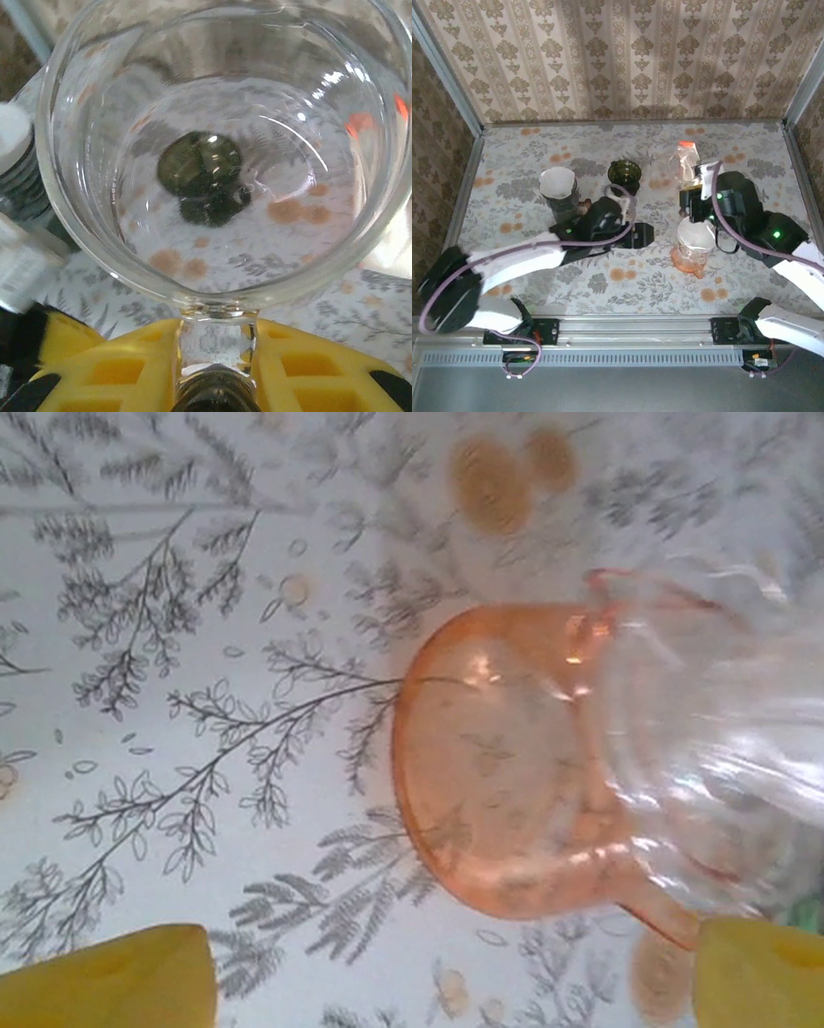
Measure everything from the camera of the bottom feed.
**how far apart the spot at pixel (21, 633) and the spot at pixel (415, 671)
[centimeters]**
Just about 11.8 centimeters.

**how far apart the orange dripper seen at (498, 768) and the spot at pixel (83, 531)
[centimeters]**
Just about 15.1 centimeters.

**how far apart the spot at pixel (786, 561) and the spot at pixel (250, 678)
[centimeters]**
Just about 32.7 centimeters.

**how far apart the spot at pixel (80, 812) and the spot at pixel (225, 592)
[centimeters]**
Just about 7.1 centimeters.

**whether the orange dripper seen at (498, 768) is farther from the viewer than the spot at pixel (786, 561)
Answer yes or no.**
no

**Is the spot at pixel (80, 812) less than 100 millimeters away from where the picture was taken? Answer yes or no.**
no

